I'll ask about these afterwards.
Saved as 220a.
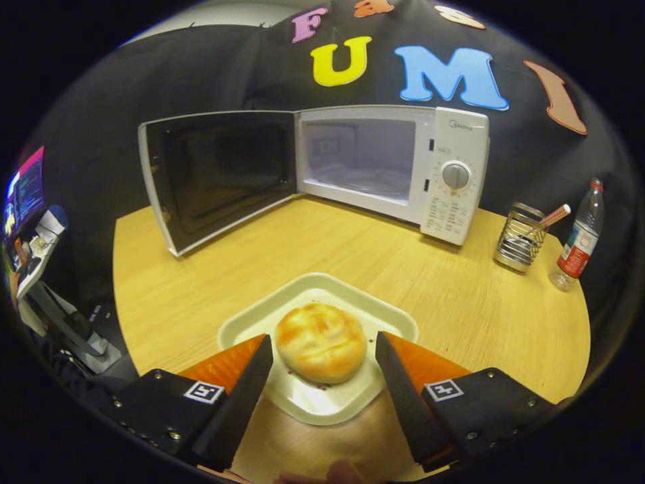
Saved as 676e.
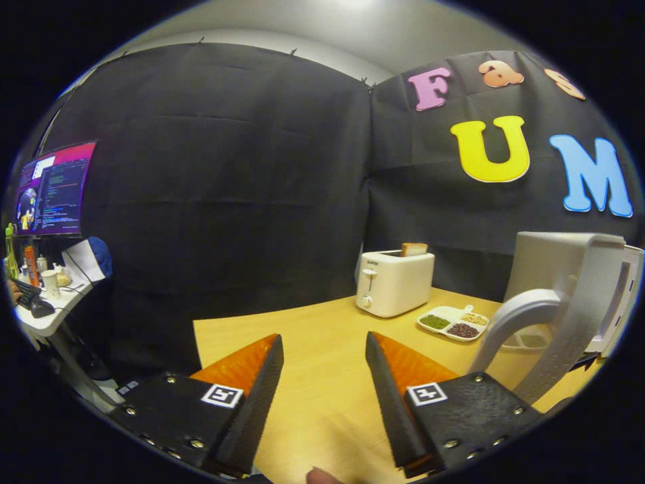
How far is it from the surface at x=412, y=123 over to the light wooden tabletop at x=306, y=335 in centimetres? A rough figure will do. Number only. 104
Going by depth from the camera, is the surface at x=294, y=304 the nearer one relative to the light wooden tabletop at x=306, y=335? No.
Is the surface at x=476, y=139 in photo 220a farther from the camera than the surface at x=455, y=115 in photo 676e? No.
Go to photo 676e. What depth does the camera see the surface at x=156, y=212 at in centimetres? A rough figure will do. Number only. 59
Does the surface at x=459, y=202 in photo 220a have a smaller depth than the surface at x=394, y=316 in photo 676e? Yes.
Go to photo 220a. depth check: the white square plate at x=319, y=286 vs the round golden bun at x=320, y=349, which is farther white square plate
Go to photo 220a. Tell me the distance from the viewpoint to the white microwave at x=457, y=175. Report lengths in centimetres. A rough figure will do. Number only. 25
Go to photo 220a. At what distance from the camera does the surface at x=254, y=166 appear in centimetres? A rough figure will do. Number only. 38
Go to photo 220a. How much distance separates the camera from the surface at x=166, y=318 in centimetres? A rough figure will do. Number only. 21
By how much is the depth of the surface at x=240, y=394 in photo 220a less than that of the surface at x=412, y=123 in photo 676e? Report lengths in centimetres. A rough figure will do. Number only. 75
